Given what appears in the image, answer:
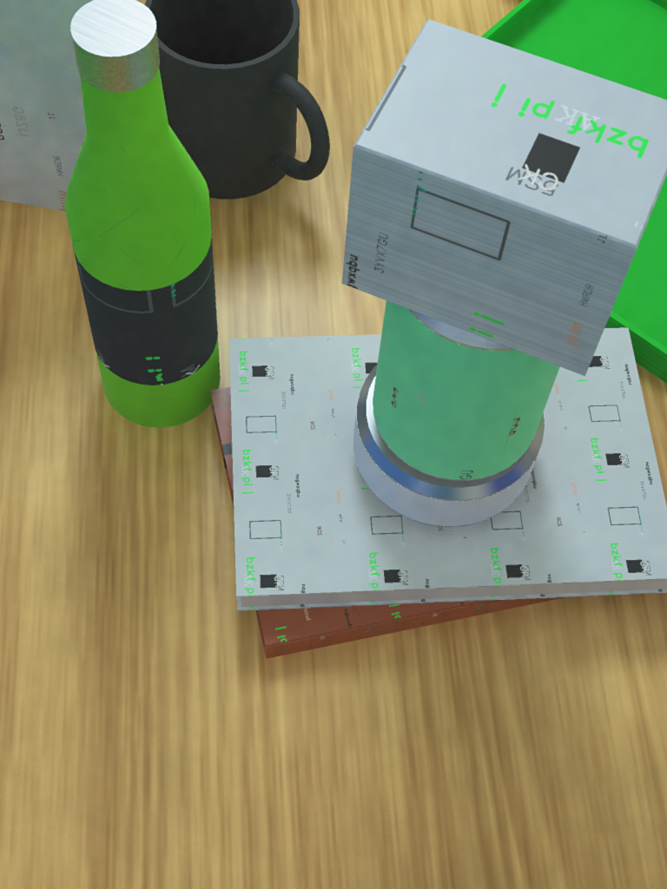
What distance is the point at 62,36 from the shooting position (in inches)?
22.93

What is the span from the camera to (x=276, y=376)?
2.006 ft

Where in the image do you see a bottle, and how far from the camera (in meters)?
(140, 227), 0.503 meters

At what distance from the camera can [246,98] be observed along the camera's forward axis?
2.105 feet

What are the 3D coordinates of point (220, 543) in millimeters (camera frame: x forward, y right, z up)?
(602, -54, -47)

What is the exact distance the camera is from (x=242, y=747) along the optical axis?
0.554m

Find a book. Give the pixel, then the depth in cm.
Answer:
(391,557), 56.7 cm

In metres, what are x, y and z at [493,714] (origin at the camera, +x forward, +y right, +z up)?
(0.567, 0.072, -0.122)

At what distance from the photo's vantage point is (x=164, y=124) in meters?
0.483

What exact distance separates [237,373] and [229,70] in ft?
0.495

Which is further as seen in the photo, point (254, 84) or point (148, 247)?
point (254, 84)

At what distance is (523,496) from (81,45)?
281 mm

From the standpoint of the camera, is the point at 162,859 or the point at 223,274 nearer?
the point at 162,859

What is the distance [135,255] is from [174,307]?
42 millimetres

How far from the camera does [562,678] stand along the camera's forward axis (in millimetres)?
576

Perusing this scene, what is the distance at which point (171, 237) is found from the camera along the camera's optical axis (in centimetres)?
51.1

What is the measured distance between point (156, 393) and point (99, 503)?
6.1 centimetres

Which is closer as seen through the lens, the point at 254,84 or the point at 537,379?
the point at 537,379

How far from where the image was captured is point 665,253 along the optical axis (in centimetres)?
69.7
